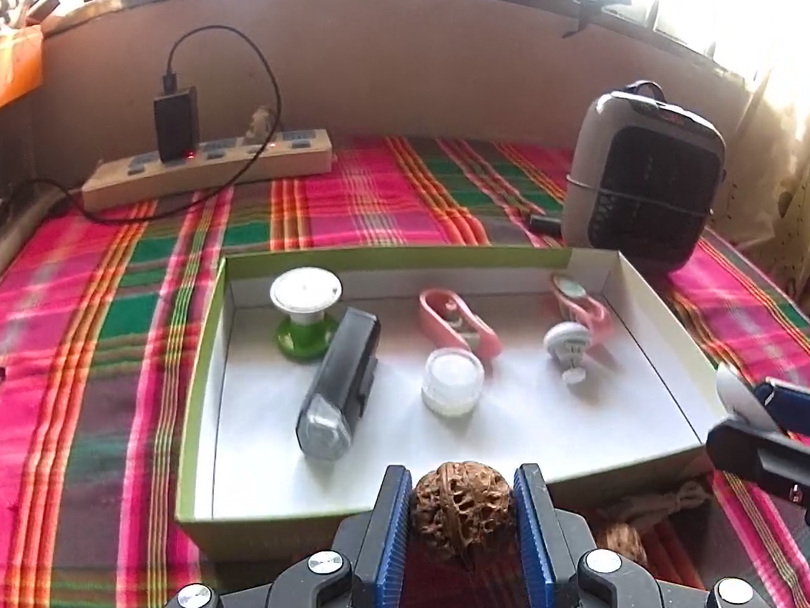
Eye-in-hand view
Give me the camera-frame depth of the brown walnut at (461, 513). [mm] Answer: It's about 103 mm away.
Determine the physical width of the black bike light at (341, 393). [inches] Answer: Approximately 1 in.
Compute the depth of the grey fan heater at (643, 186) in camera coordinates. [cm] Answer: Estimated at 27 cm.
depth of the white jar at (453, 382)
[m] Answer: Looks like 0.19 m.
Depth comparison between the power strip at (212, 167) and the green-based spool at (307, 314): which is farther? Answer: That's the power strip.
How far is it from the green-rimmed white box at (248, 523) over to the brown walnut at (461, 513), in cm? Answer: They're about 7 cm apart.
